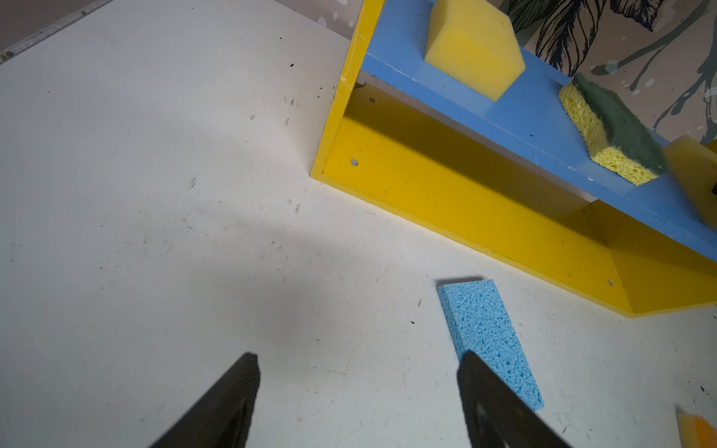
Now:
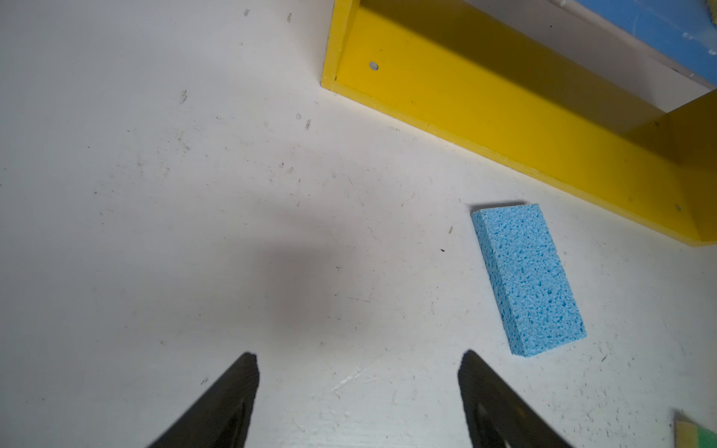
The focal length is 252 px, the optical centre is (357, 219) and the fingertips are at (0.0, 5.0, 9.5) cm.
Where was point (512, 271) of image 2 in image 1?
[473, 342]
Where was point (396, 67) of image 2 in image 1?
[373, 163]
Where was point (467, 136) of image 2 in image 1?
[431, 221]
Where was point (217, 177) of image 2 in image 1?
[214, 254]
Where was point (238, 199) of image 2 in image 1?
[231, 275]
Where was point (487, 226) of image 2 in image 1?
[450, 299]
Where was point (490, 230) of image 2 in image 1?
[453, 304]
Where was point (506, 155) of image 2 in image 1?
[464, 236]
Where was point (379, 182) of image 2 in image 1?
[357, 259]
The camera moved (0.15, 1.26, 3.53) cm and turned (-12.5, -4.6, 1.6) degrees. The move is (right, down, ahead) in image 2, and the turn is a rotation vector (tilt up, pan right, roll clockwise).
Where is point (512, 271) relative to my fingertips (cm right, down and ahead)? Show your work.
Same point in image 1: (473, 342)
Lens distortion: small, but non-square pixels can throw off triangulation
Depth ≈ 22.5 cm
Right of the camera ≈ 13.8 cm
Down from the camera ≈ 4.4 cm
From the fingertips = (right, down, depth) − fingertips = (13.8, 4.4, 22.5) − (0.0, 5.0, 9.5) = (13.8, -0.6, 13.0) cm
Between the fingers? no
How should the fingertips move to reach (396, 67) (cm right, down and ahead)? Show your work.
Same point in image 1: (373, 163)
Lens distortion: small, but non-square pixels can throw off triangulation
Depth ≈ 25.8 cm
Right of the camera ≈ 4.0 cm
Down from the camera ≈ -14.6 cm
From the fingertips = (right, down, depth) − fingertips = (4.0, -14.6, 25.8) − (0.0, 5.0, 9.5) = (4.0, -19.6, 16.3) cm
Between the fingers? no
